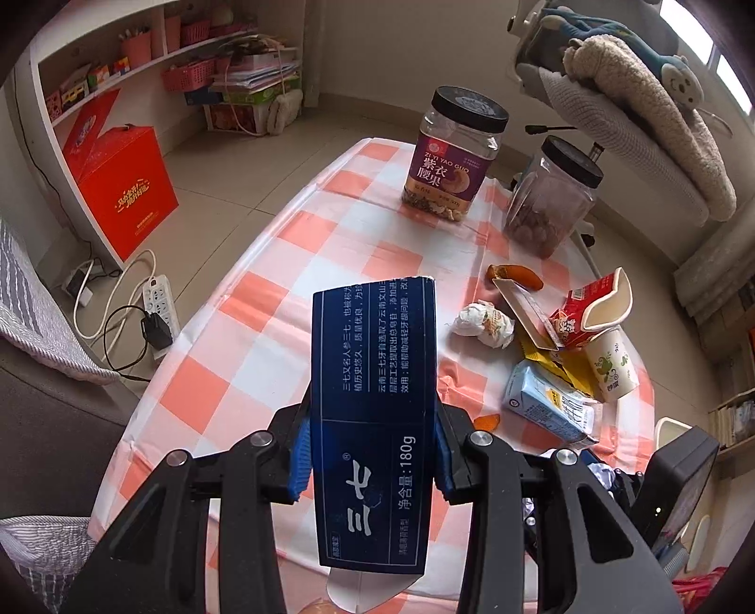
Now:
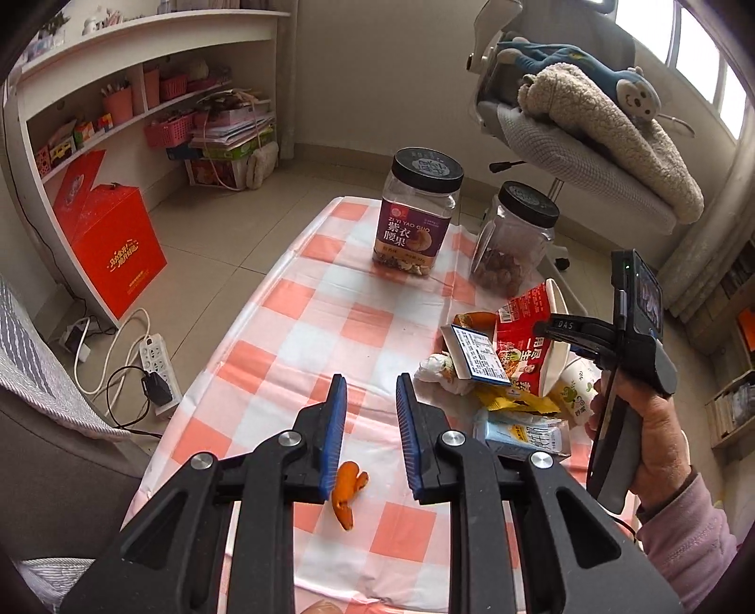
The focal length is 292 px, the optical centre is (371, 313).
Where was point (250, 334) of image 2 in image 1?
[261, 265]
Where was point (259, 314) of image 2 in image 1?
[273, 245]
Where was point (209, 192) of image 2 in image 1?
[227, 137]
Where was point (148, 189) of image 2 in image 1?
[163, 134]
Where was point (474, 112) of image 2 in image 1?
[513, 73]
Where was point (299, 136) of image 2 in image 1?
[325, 86]
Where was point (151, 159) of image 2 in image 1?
[169, 104]
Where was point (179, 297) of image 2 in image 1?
[189, 239]
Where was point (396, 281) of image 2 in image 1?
[426, 223]
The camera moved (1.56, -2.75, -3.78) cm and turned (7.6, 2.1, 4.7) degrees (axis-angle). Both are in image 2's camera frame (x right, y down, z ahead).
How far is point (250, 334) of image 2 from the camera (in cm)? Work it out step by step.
In image 1: (261, 265)
Lens distortion: too large to triangulate
Depth ≈ 34.1 cm
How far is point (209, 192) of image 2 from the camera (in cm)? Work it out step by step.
In image 1: (227, 137)
Lens distortion: too large to triangulate
Depth ≈ 103.0 cm
